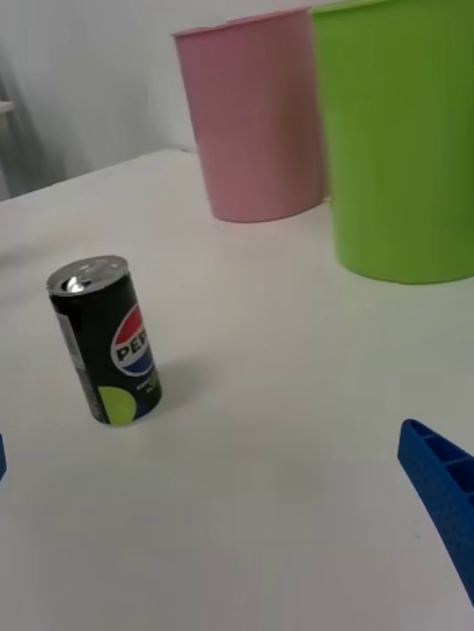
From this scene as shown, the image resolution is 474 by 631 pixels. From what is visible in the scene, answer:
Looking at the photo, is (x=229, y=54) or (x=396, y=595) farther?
(x=229, y=54)

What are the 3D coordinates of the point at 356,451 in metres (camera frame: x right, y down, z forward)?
(0.067, 0.076, 0.308)

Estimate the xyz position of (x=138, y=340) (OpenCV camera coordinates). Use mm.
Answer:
(-63, 16, 341)

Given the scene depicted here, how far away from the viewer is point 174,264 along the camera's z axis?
0.58 metres

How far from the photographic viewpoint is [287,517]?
0.906 feet

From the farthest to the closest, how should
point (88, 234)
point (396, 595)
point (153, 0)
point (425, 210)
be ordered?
1. point (153, 0)
2. point (88, 234)
3. point (425, 210)
4. point (396, 595)

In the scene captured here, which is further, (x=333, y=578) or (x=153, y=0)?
(x=153, y=0)

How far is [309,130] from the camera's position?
614 millimetres

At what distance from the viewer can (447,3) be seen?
346 millimetres

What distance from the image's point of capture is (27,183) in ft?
7.16

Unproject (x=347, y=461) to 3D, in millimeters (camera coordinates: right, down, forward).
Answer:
(61, 80, 303)

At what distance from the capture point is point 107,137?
1.32m

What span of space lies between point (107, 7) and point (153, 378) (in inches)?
39.32

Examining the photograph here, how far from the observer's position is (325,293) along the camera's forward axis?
0.47m

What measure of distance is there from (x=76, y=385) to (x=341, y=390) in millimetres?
197

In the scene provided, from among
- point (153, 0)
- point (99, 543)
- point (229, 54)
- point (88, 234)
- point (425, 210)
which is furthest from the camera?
point (153, 0)

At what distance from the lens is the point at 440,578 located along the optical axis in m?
0.24

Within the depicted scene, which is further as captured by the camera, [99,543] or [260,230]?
[260,230]

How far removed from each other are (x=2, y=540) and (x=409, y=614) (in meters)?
0.21

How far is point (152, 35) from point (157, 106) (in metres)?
0.14

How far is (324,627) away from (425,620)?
41mm

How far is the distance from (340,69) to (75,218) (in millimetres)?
500

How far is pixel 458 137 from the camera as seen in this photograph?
39.6 cm
